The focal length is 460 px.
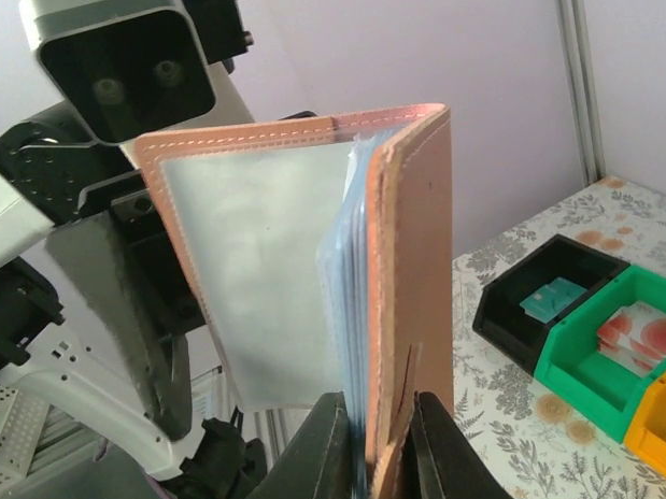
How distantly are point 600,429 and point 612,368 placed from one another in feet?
0.276

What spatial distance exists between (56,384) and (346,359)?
446 millimetres

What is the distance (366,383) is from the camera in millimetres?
79

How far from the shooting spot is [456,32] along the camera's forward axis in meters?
0.695

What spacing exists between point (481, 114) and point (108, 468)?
0.850 m

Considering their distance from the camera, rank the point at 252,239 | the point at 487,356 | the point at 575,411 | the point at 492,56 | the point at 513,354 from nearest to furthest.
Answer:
the point at 252,239 < the point at 575,411 < the point at 513,354 < the point at 487,356 < the point at 492,56

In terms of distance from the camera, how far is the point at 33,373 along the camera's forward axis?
1.405 feet

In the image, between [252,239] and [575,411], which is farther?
[575,411]

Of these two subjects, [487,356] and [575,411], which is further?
[487,356]

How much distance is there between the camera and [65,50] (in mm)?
134

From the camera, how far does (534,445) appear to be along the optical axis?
499 mm

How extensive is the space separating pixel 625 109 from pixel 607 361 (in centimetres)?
43.7

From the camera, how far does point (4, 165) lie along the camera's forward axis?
0.906ft

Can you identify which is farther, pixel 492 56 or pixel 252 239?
pixel 492 56

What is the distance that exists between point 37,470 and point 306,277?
0.965 meters

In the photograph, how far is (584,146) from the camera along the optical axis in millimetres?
826

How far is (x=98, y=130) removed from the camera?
0.156 m

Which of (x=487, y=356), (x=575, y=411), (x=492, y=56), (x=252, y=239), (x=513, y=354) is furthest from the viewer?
(x=492, y=56)

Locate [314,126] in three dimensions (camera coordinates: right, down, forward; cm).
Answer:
(-0.4, -3.0, 11.5)

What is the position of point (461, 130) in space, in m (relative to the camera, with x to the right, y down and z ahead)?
(0.218, -0.202, 0.767)

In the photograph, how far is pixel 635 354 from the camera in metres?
0.491

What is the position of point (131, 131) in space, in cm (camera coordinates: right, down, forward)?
(-6.7, -4.0, 16.2)

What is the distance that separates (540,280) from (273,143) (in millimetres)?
619
